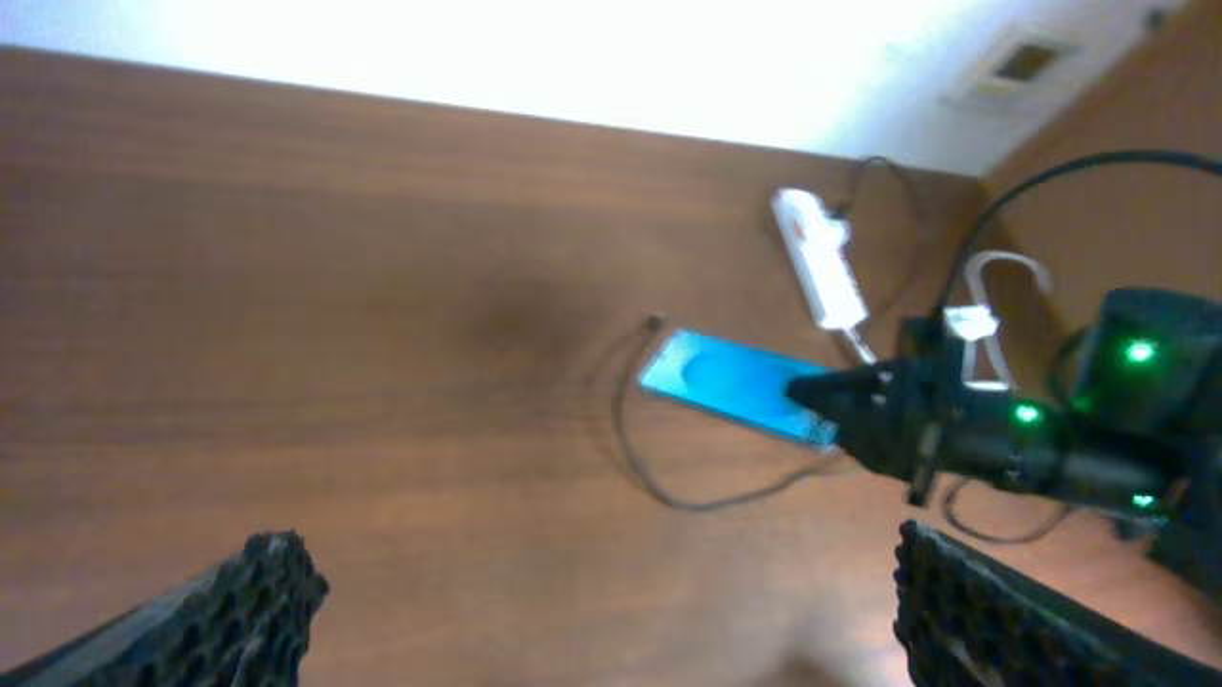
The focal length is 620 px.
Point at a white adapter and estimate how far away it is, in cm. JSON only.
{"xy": [812, 229], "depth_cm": 78.0}
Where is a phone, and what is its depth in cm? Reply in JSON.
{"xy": [711, 373], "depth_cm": 45.9}
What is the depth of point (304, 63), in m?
0.674
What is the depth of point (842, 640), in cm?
59.1
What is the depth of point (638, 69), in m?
0.758
